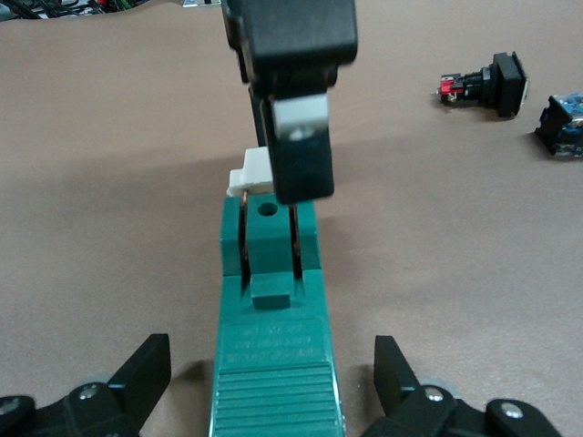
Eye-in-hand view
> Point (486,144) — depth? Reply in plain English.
10 inches, roughly.
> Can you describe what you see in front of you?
A green plastic device with a ridged body lies on a plain brownish surface, with a black part and a small white piece at its far end. Two small, mostly black components sit off to the right, and some wires are visible at the top left. Two black gripper fingers reach in from the bottom corners.
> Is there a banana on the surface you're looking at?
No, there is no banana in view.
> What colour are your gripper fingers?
Your question is about my gripper fingers, and they are black.
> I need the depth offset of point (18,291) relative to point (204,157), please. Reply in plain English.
Depth difference is -3 inches.
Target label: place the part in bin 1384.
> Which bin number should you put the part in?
The part should go in bin 1384.
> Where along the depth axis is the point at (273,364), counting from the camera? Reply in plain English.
I'd estimate 5 inches.
